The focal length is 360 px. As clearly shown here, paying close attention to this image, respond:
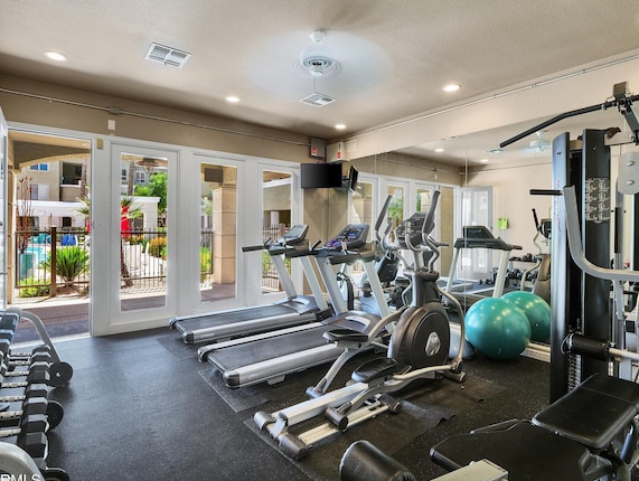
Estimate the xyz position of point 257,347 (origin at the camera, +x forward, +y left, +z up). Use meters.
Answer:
(3.31, 0.57, -0.98)

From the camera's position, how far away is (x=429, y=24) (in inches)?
104

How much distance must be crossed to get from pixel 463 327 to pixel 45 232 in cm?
660

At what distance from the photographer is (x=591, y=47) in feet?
9.75

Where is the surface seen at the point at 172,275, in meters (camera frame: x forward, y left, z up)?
(4.66, 1.92, -0.46)

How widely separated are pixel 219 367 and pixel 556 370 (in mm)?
2321

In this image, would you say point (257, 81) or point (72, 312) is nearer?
point (257, 81)

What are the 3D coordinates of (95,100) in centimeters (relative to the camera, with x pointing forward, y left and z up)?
(401, 255, 160)

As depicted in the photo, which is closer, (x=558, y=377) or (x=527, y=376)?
(x=558, y=377)

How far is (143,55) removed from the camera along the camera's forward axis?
3.10 m

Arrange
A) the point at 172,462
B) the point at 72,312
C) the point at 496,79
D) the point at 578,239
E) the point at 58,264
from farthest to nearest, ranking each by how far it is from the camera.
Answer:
the point at 58,264 → the point at 72,312 → the point at 496,79 → the point at 172,462 → the point at 578,239

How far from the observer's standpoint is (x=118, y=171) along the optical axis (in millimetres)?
4210

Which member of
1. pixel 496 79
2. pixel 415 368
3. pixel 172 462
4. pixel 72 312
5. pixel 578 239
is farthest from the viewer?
pixel 72 312

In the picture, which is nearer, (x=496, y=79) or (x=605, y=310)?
(x=605, y=310)

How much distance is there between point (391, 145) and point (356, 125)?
63 cm

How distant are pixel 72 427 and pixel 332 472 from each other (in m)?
1.65

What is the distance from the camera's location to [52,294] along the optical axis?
6.14 metres

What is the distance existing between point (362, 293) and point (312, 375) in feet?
8.85

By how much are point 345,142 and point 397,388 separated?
4.24 meters

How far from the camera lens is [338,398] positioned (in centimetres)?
235

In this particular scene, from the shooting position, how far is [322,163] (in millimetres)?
5799

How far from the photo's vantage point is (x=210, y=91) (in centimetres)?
396

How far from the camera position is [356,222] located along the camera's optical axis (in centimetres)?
585
